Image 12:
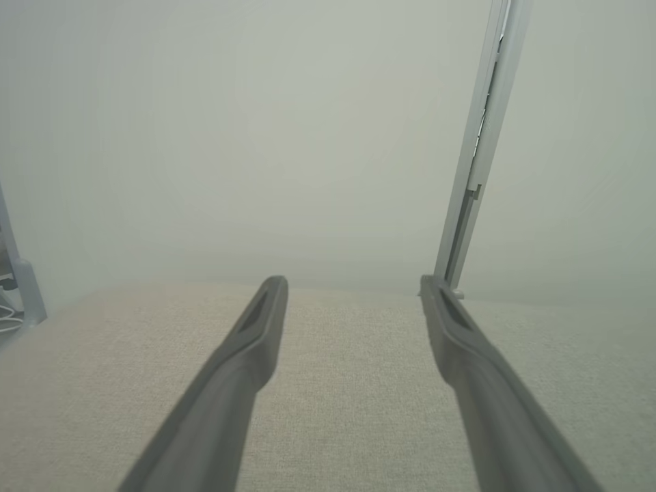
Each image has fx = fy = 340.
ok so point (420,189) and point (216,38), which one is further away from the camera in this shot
point (420,189)
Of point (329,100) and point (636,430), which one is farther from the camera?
point (329,100)
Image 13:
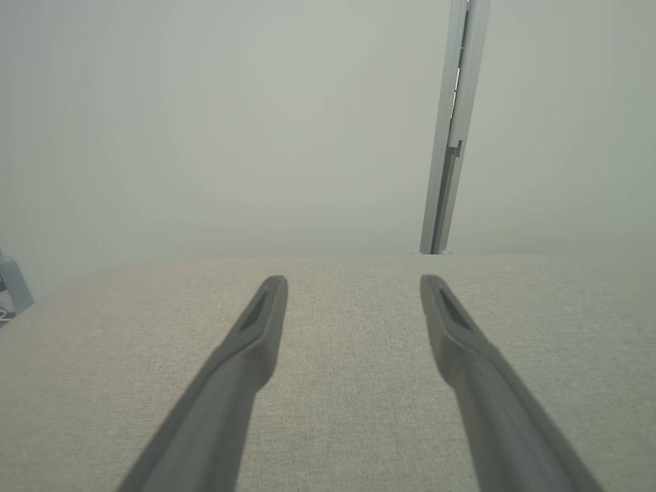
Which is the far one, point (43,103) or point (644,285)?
point (43,103)
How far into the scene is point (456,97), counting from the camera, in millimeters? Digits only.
682
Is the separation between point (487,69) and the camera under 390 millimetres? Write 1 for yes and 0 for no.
0
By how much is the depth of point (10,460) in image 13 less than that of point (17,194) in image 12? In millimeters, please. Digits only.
528
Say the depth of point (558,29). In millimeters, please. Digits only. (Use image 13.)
639
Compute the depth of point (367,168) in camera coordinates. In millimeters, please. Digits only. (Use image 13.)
731
